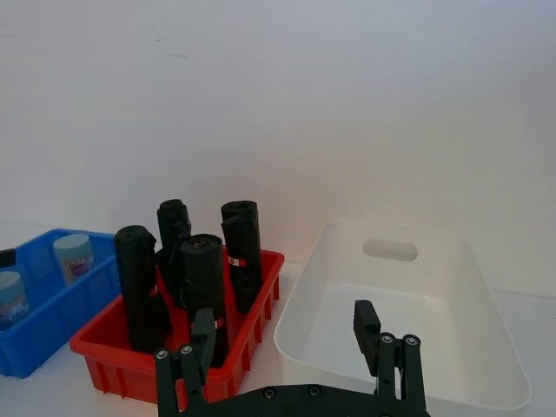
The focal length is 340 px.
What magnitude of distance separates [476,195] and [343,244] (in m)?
0.204

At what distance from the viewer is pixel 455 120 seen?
46.5cm

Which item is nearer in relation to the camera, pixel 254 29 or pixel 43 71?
pixel 254 29

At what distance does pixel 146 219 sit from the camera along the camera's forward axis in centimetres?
68.6

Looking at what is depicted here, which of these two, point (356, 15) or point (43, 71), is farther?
point (43, 71)

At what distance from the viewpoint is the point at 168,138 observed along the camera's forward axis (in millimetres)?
602

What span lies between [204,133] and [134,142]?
0.484 ft

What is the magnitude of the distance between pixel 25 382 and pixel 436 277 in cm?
53.7

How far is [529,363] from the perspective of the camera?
410 millimetres

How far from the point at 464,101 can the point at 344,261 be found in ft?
0.920

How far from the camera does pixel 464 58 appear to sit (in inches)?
17.17

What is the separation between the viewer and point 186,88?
22.04 inches

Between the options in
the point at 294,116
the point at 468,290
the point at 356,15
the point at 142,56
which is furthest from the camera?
the point at 142,56

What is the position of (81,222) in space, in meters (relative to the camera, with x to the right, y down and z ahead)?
(-0.426, 0.030, 0.740)

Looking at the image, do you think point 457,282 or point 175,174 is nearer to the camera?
point 457,282

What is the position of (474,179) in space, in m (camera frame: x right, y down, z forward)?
(0.282, -0.042, 0.485)

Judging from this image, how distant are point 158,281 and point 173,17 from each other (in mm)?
402

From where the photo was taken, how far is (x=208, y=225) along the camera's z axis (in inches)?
25.61

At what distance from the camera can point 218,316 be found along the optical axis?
1.186ft

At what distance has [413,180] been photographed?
0.510m

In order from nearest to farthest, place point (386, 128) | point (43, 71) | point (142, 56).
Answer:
point (386, 128)
point (142, 56)
point (43, 71)

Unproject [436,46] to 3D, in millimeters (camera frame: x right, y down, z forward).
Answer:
(207, -211, 440)

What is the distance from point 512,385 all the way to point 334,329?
0.225 m
